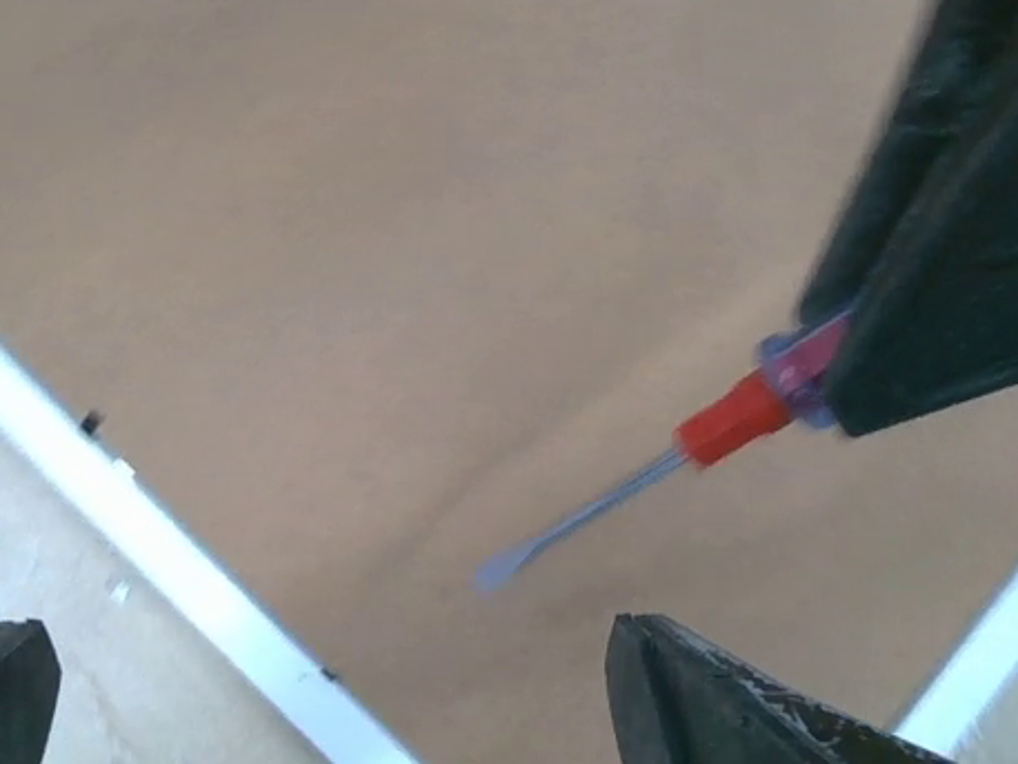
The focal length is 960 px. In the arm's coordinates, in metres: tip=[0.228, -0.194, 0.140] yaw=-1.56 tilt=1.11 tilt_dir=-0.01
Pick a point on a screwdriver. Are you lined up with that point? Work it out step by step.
Screwdriver: pixel (772, 400)
Spot straight below the gripper: (338, 687)
Gap right in the picture ≈ 0.081 m
Gap up in the picture ≈ 0.046 m
Picture right, in the arm's axes = (cos(yaw), sin(yaw)) = (cos(-1.56), sin(-1.56)) = (0.011, -1.000)
Picture up, in the arm's axes = (-sin(yaw), cos(yaw)) = (1.000, 0.011)
Move = gap right × picture right + gap up × picture up = 0.081 × (0.011, -1.000) + 0.046 × (1.000, 0.011) = (0.047, -0.080) m
New position = tip + move = (0.228, -0.194) + (0.047, -0.080) = (0.275, -0.274) m
Length of the move = √(0.047² + (-0.080)²) = 0.093 m
Lined up (within 0.02 m)? 0.093 ≥ 0.02, so no
